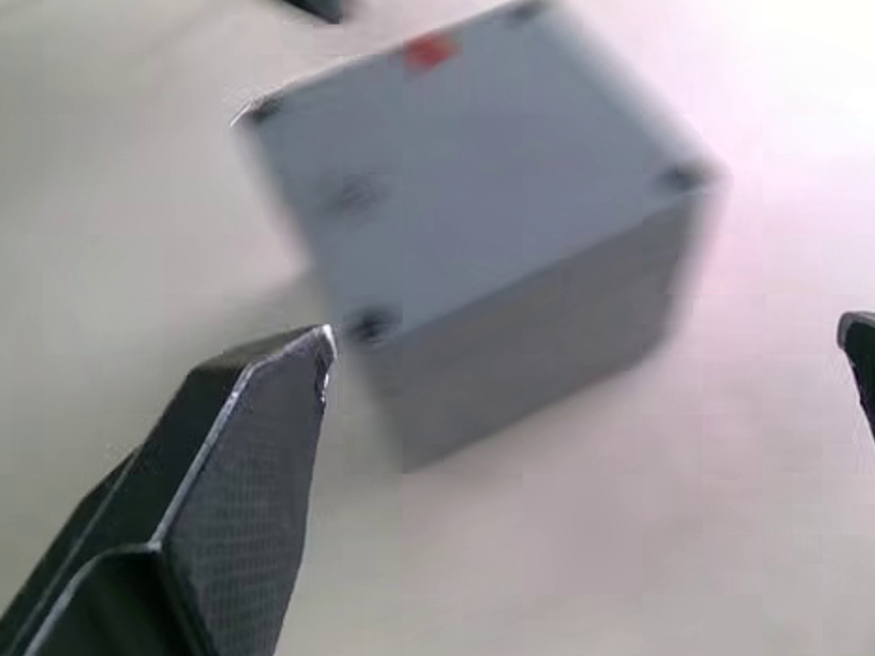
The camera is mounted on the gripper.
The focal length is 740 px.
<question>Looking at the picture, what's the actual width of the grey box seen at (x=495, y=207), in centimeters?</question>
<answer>7.2cm</answer>
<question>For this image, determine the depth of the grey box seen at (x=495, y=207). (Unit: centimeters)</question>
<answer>13.7cm</answer>
